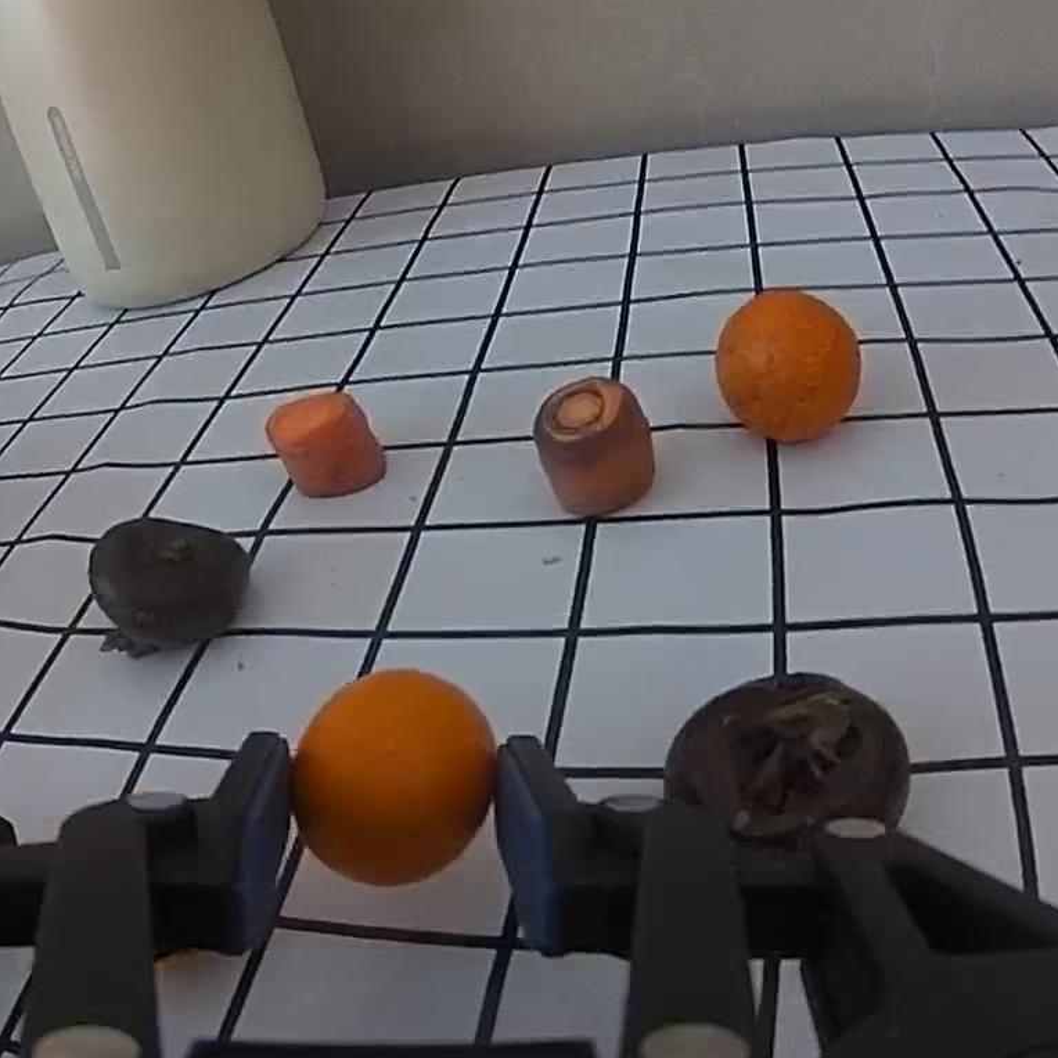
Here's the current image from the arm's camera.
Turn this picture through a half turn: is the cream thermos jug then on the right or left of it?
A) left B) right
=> B
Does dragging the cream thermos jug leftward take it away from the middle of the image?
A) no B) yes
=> B
